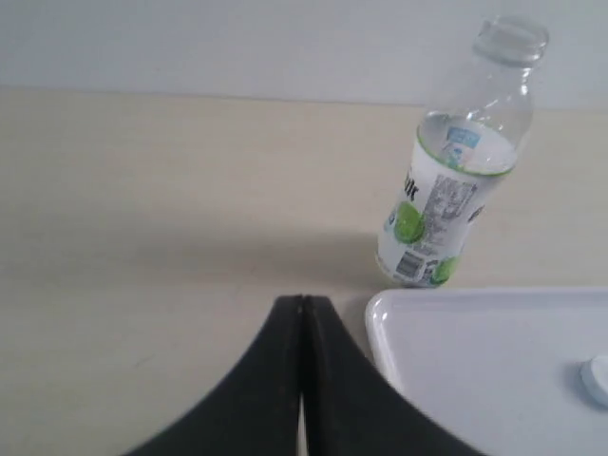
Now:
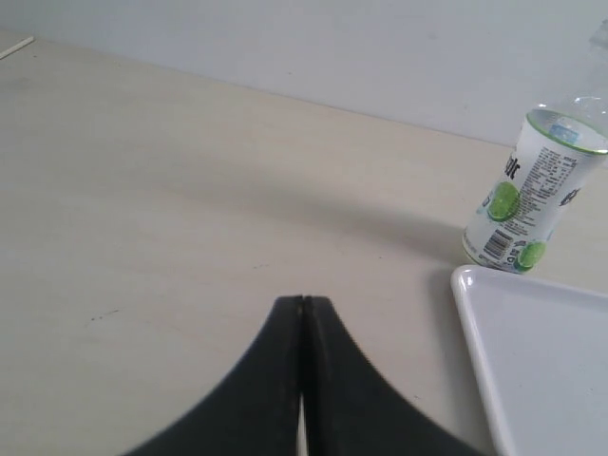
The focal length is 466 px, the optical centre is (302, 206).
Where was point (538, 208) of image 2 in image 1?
[444, 229]
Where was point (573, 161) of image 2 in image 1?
[472, 186]
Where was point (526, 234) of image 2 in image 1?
[437, 253]
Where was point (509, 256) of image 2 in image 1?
[424, 275]
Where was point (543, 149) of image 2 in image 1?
[439, 176]
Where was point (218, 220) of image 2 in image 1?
[89, 309]
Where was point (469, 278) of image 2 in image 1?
[383, 310]
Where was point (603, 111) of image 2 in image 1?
[499, 125]
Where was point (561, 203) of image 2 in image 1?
[469, 220]
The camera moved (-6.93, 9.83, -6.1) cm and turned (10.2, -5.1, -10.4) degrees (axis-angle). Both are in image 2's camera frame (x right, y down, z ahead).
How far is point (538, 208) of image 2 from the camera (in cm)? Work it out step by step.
In image 1: (444, 229)
Lens distortion: small
Corrected for the turn = (444, 229) rotated by (-10.2, 5.1, 10.4) degrees = (481, 347)
Disparity in y = 347 - 208 = 139 px
Pixels from centre = 347 - 206 = 141 px
Depth = (focal length × move down - pixels from centre × move ahead) / disparity = (466 × 9.83 - 141 × (-6.1)) / 139 = (4580.78 - (-860.1)) / 139 = 5440.88 / 139 = 39.1 cm
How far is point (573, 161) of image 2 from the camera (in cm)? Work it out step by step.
In image 1: (472, 186)
Lens distortion: small
Corrected for the turn = (472, 186) rotated by (-10.2, 5.1, 10.4) degrees = (517, 307)
Disparity in y = 307 - 161 = 146 px
Pixels from centre = 307 - 206 = 101 px
Depth = (focal length × move down - pixels from centre × move ahead) / disparity = (466 × 9.83 - 101 × (-6.1)) / 146 = (4580.78 - (-616.1)) / 146 = 5196.88 / 146 = 35.6 cm
